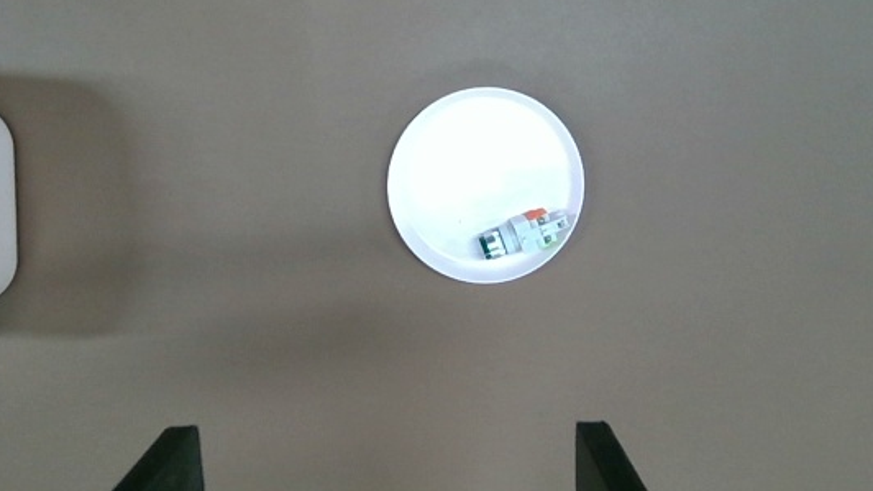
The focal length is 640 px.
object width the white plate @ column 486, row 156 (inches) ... 7
